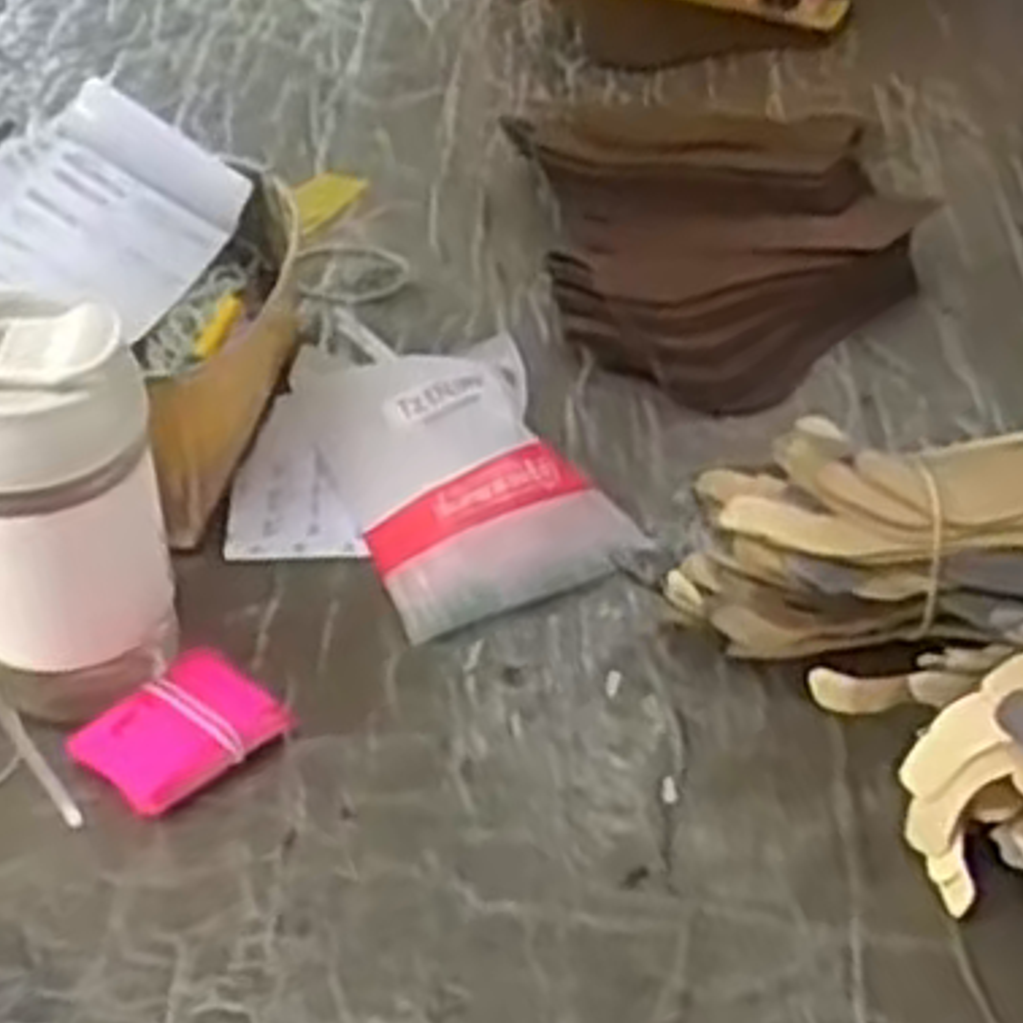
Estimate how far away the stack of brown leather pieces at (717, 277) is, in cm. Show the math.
Opposite edges: (546, 258), (914, 261)
True size ≈ 20.5 cm
Size in the image = √((914 − 546)² + (261 − 258)²) = 368 px
Focal length ≈ 1640 px
Depth = focal length × true size ÷ size in the image = 1640 × 20.5 ÷ 368 = 91.4 cm
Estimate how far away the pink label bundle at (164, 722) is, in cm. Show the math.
Opposite edges: (108, 784), (254, 678)
True size ≈ 7.0 cm
Size in the image = √((254 − 108)² + (784 − 678)²) = 180 px
Depth = focal length × true size ÷ size in the image = 1640 × 7.0 ÷ 180 = 63.8 cm
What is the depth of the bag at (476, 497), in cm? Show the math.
Opposite edges: (388, 352), (517, 610)
True size ≈ 13.1 cm
Size in the image = √((517 − 388)² + (610 − 352)²) = 288 px
Depth = focal length × true size ÷ size in the image = 1640 × 13.1 ÷ 288 = 74.6 cm
